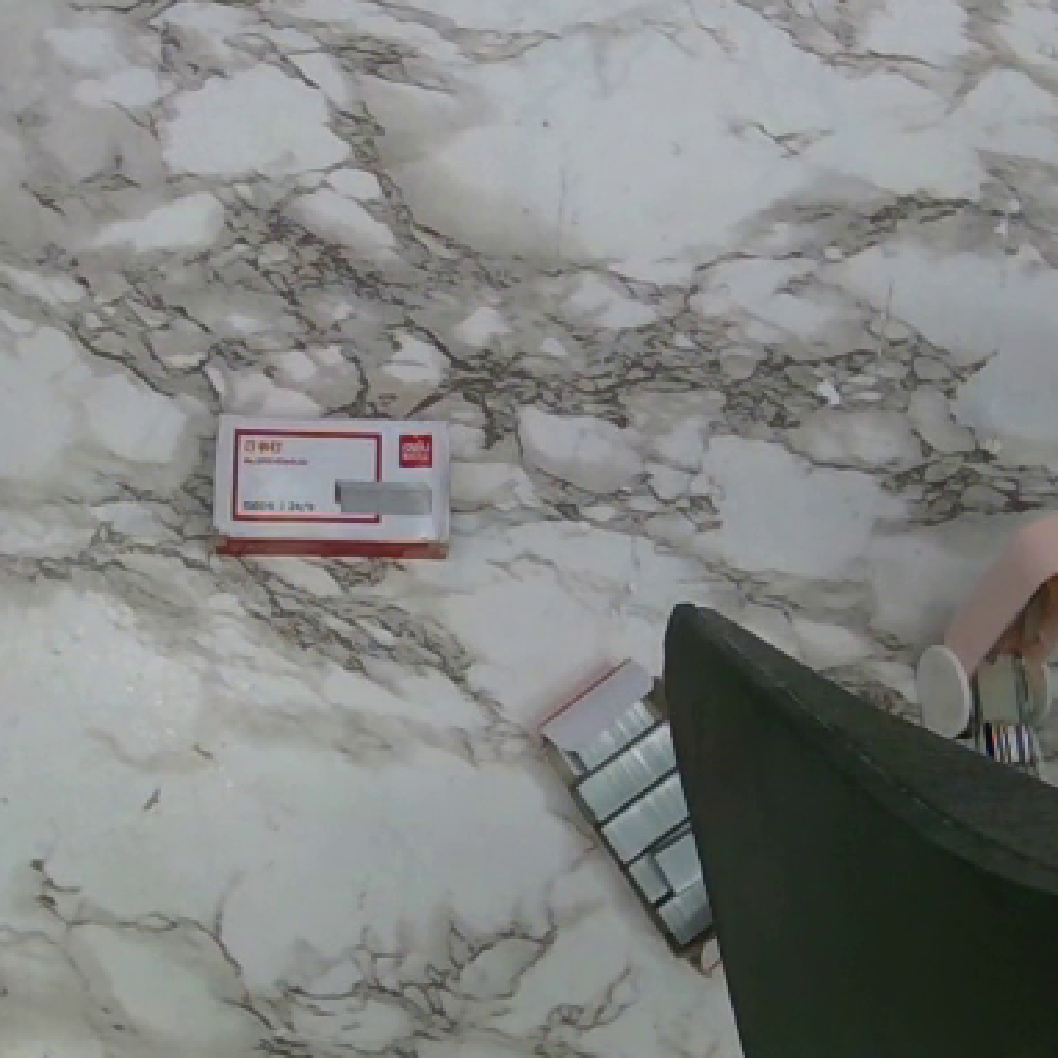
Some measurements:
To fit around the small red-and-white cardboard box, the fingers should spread 0.04 m.
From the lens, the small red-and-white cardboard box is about 0.35 m away.
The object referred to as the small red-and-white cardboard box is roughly 0.07 m long.
